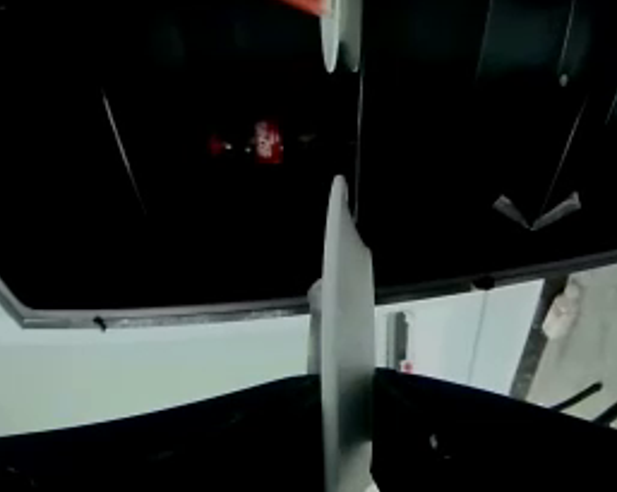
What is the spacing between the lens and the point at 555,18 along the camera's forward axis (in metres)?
0.422

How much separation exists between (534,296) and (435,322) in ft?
0.928

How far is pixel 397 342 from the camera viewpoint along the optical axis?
1227 mm

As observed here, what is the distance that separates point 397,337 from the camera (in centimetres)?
121.6

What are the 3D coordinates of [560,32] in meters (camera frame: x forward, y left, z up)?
(0.437, -0.399, 0.338)

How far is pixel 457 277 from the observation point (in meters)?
0.351

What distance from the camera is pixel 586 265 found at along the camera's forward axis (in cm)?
35.9

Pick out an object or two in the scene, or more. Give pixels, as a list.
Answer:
- plate (344, 308)

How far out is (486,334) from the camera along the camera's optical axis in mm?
938

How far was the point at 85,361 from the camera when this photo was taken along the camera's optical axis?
106.0 centimetres

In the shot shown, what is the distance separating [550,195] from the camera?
1.187 ft

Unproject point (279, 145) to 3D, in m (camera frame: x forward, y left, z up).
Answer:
(0.427, 0.036, 0.120)
